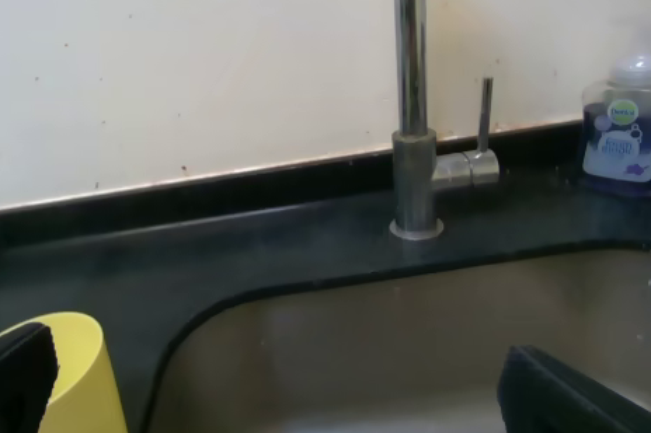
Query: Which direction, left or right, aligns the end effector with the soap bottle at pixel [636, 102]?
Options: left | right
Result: right
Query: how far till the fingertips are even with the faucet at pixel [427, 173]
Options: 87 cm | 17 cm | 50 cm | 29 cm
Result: 29 cm
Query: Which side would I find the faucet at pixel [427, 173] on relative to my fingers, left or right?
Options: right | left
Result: right
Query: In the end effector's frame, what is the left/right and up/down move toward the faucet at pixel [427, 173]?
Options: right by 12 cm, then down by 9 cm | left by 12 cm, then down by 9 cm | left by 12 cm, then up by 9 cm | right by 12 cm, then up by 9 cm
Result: right by 12 cm, then down by 9 cm
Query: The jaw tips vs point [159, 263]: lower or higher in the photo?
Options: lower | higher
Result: lower
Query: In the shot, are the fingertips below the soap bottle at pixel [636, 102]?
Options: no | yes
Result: yes
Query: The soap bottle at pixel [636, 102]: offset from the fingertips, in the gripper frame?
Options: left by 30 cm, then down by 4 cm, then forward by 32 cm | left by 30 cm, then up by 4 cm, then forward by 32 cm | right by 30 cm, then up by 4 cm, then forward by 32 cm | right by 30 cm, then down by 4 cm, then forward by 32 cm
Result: right by 30 cm, then down by 4 cm, then forward by 32 cm
